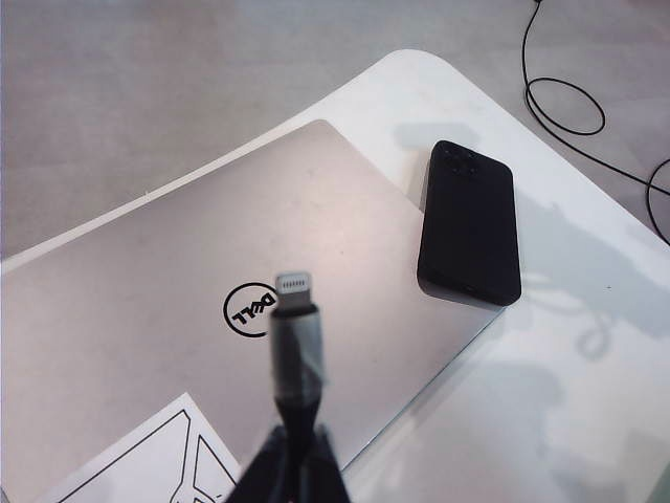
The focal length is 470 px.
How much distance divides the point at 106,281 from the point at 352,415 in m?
0.181

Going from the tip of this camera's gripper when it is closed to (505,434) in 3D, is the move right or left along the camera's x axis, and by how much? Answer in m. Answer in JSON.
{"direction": "right", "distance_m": 0.120}

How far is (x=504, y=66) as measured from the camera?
174.2 centimetres

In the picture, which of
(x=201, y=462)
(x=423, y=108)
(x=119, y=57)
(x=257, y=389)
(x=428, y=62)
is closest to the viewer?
(x=201, y=462)

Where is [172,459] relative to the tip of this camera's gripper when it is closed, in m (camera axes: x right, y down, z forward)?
(-0.086, 0.077, 0.172)

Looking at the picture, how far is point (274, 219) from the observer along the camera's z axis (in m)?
0.361

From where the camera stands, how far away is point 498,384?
348 millimetres

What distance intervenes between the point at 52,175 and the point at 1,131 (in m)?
0.197

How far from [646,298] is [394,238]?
23.3cm

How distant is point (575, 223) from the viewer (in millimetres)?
447

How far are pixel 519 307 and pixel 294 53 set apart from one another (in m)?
1.390

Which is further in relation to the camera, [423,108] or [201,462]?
[423,108]

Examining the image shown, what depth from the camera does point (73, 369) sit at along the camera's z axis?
28.0 centimetres

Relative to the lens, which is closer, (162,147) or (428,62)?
(428,62)

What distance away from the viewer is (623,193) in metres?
1.482

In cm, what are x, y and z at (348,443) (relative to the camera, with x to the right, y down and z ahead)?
(0.3, 11.6, 29.0)

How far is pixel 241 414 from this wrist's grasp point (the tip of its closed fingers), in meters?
0.207

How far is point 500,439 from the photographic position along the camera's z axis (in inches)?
12.85

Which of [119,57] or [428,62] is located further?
[119,57]

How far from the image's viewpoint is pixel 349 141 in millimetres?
418

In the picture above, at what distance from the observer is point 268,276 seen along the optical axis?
0.336 metres

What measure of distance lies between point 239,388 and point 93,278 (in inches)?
4.71

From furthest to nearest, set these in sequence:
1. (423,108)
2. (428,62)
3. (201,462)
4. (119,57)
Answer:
(119,57) → (428,62) → (423,108) → (201,462)

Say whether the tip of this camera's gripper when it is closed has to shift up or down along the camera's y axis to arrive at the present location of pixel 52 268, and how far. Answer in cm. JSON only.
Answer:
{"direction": "up", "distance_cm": 2.8}

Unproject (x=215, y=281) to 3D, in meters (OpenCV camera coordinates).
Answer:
(-0.088, 0.020, 0.326)

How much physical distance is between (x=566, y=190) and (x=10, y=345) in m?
0.470

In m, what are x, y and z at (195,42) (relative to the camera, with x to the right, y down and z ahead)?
(-0.464, -0.657, 1.493)
